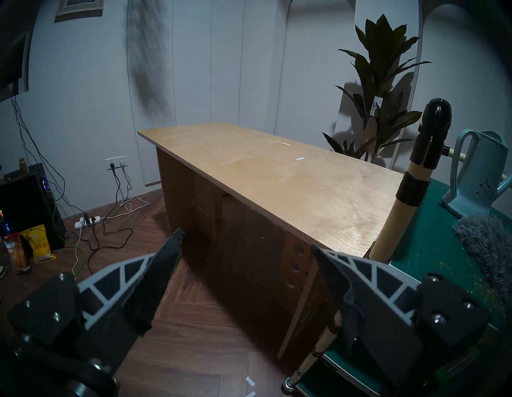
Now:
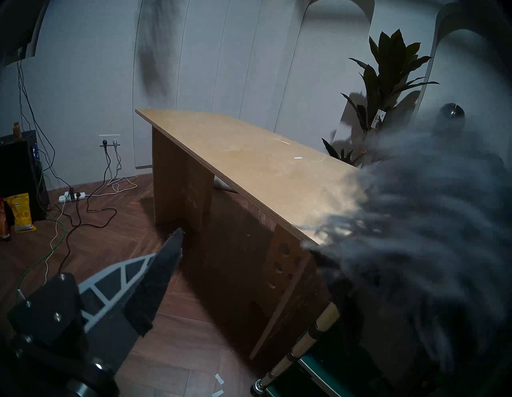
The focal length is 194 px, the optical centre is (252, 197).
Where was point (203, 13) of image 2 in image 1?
[189, 25]
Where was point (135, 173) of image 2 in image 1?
[146, 191]
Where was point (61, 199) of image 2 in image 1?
[77, 226]
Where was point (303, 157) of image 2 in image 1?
[305, 157]
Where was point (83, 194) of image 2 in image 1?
[98, 217]
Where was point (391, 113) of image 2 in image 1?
[388, 99]
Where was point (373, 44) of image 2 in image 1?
[360, 32]
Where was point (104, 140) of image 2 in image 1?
[111, 163]
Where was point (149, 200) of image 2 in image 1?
[162, 215]
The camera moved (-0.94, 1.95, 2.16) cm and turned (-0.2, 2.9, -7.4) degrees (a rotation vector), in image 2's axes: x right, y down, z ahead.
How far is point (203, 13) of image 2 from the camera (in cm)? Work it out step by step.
Same point in image 1: (189, 25)
Lens distortion: too large to triangulate
Depth ≈ 148.9 cm
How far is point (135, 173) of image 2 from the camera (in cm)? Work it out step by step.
Same point in image 1: (146, 191)
Lens distortion: small
Corrected for the turn = (146, 191) rotated by (0.2, -2.9, 7.4) degrees = (135, 175)
Shift in y = 175 - 173 = 2 px, too small to triangulate
Depth ≈ 190.7 cm
